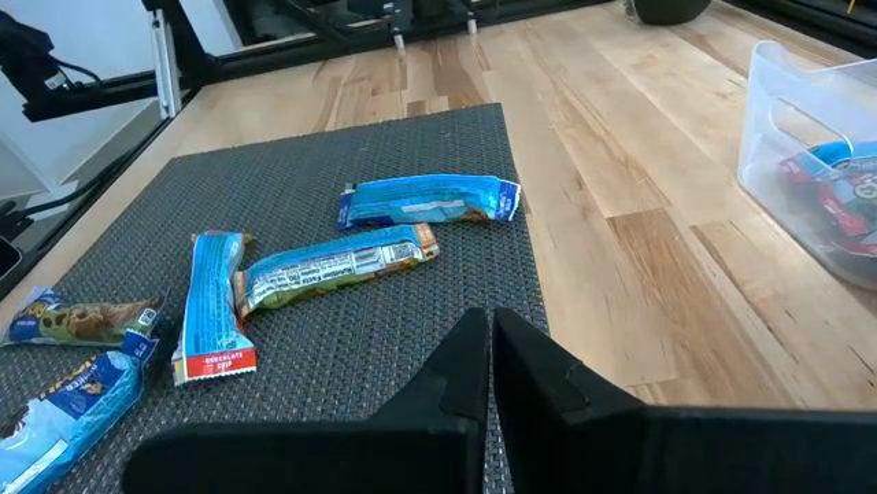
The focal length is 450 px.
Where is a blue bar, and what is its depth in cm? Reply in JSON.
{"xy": [428, 202], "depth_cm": 29.7}
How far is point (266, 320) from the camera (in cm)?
26.6
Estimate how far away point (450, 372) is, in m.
0.072
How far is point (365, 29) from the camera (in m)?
0.656
